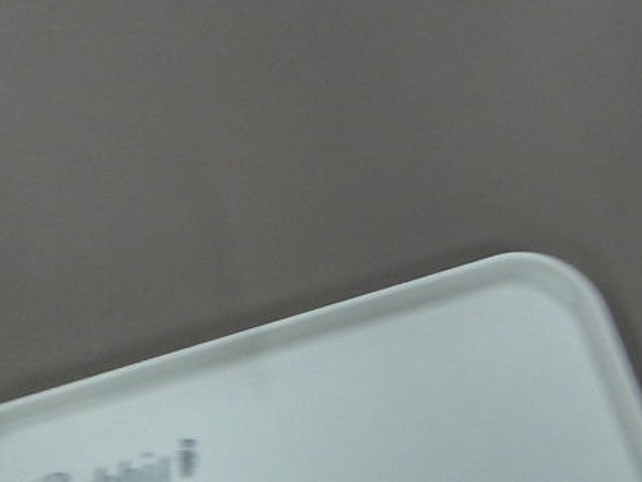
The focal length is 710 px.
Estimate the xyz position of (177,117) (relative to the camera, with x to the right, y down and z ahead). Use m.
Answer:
(-0.067, -0.058, 0.338)

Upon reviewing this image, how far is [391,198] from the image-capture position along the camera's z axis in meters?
0.318

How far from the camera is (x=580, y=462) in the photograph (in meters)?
0.291

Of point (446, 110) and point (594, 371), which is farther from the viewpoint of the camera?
point (446, 110)

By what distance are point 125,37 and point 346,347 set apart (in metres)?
0.181

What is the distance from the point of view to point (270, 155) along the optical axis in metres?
0.329

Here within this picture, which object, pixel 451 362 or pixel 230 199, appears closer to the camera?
pixel 451 362

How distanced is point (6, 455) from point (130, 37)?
20.1 centimetres

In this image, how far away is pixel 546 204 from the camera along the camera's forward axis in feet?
1.009

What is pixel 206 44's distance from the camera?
34.0 centimetres

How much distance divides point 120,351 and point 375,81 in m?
0.170

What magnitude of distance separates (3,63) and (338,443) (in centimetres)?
24.1

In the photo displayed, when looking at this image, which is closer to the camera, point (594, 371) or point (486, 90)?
point (594, 371)

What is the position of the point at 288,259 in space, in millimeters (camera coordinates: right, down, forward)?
(-15, 8, 322)

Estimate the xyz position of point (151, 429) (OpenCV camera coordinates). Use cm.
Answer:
(-7.5, 8.4, 32.0)

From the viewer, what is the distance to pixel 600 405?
0.292 meters

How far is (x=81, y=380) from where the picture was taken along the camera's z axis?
1.050 ft

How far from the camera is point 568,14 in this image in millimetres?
316

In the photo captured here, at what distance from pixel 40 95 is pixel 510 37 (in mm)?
223

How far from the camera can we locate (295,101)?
1.084 ft

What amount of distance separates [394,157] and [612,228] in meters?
0.101
